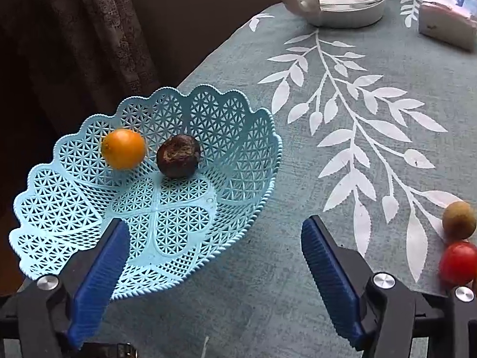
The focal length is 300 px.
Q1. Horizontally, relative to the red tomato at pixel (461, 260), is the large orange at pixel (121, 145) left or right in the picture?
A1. left

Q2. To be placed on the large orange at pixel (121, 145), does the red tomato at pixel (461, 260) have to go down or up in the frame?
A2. up

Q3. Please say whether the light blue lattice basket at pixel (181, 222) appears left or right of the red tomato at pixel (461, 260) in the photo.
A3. left

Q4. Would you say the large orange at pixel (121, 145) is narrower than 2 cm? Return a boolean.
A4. false

